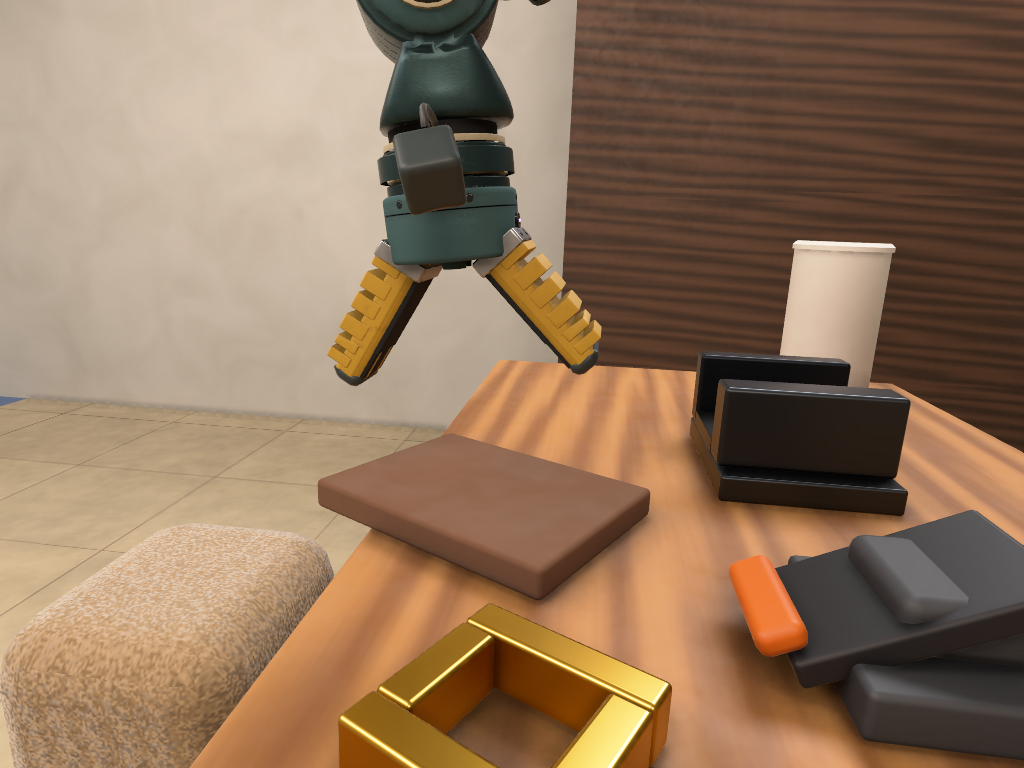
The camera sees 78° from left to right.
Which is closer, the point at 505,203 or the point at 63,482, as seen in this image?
the point at 505,203

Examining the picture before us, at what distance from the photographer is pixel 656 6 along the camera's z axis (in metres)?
1.688

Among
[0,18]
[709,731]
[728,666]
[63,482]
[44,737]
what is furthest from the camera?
[0,18]

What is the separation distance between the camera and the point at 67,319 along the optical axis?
3.340 metres

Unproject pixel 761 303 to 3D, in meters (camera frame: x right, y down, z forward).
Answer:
(0.720, -0.232, 1.830)

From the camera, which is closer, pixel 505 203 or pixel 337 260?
pixel 505 203

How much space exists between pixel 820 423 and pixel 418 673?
0.383m

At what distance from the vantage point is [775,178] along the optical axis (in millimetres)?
1748

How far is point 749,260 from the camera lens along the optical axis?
1.807 m

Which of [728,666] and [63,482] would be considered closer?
[728,666]

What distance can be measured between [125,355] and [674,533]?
11.869ft

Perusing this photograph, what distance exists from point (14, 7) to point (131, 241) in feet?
3.812

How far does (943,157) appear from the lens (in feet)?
5.522

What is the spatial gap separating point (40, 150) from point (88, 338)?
3.100ft

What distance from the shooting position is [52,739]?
1.964 ft

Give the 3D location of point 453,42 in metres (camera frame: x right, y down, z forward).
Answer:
(-0.027, -0.156, 0.290)

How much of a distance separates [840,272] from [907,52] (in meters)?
1.233

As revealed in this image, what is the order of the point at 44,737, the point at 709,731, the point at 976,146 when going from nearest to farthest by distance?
the point at 709,731 → the point at 44,737 → the point at 976,146

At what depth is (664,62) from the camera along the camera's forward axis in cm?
171.7

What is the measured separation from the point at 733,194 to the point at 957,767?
1.718m

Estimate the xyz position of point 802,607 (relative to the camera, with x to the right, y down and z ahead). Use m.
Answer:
(0.146, 0.112, 0.318)

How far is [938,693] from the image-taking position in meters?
0.264

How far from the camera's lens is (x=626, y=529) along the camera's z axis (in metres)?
0.444
